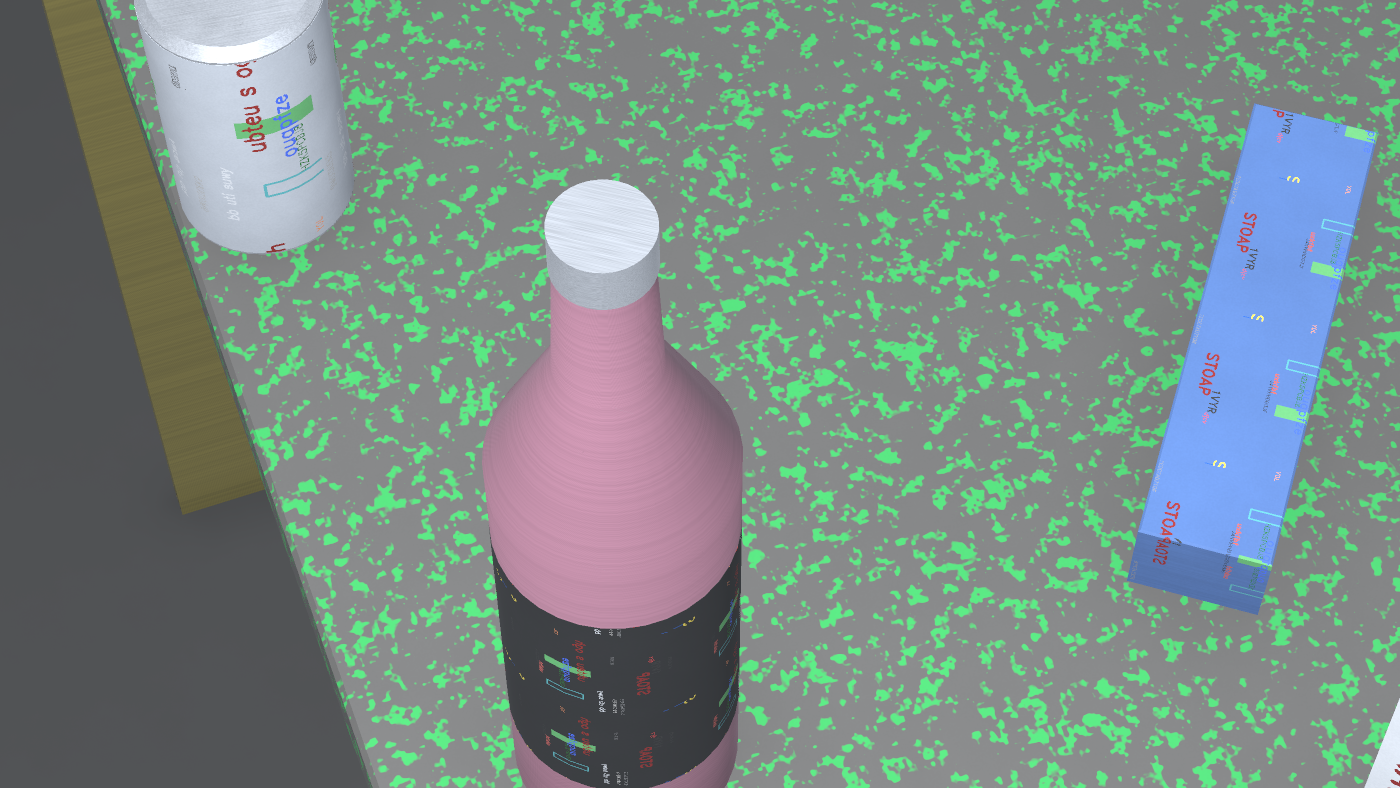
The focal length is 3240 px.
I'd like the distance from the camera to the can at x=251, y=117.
113.3 centimeters

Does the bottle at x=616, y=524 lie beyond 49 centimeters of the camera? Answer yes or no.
Yes

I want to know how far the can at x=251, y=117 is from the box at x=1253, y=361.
36.1 centimeters

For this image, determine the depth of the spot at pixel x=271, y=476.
115.6 centimeters

